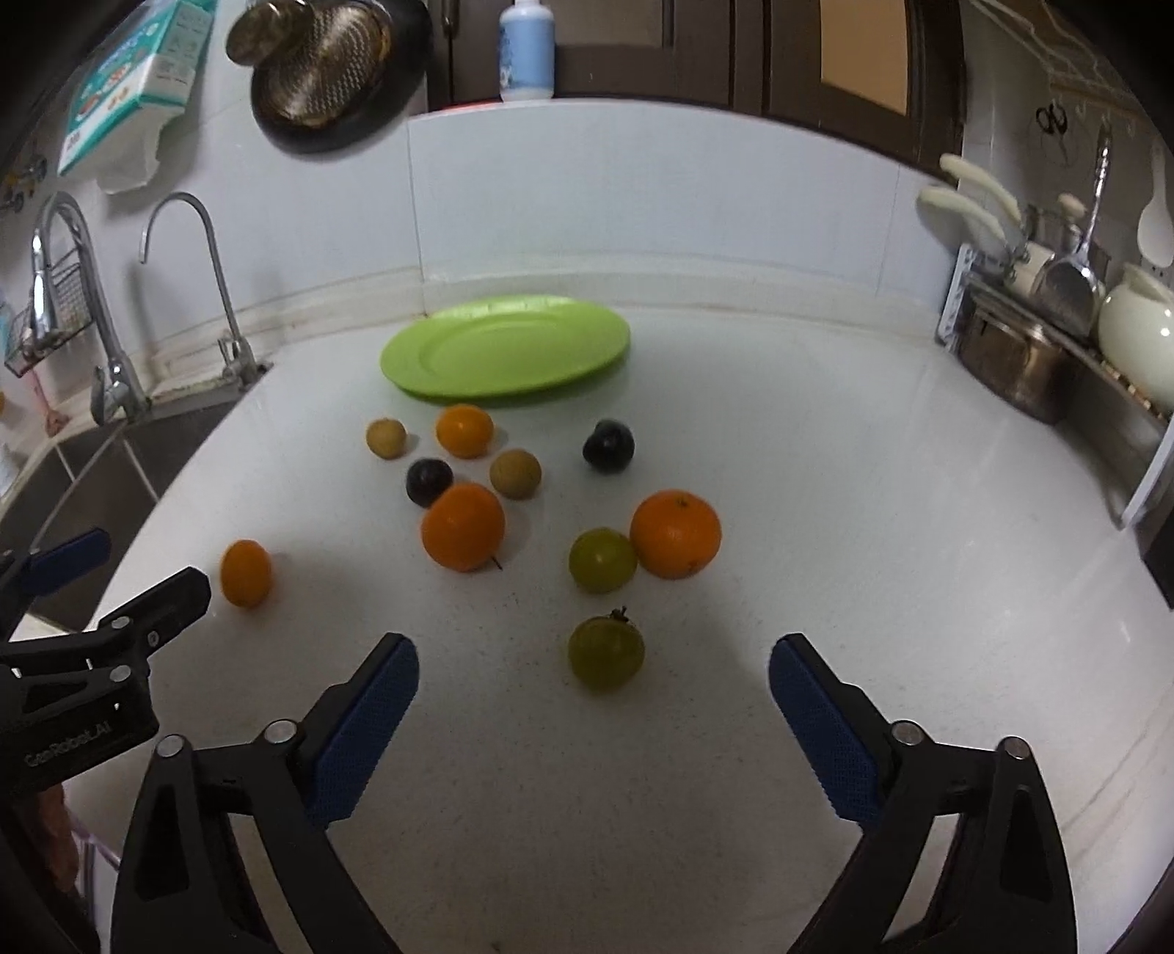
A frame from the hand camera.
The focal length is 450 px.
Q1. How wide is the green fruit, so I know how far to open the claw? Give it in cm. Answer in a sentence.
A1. The green fruit is approximately 2.9 cm in width.

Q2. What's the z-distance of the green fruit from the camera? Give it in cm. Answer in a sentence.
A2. The green fruit is at a depth of 15.3 cm.

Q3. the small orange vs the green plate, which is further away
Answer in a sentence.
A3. Of the small orange and the green plate, the one sitting further away is the green plate.

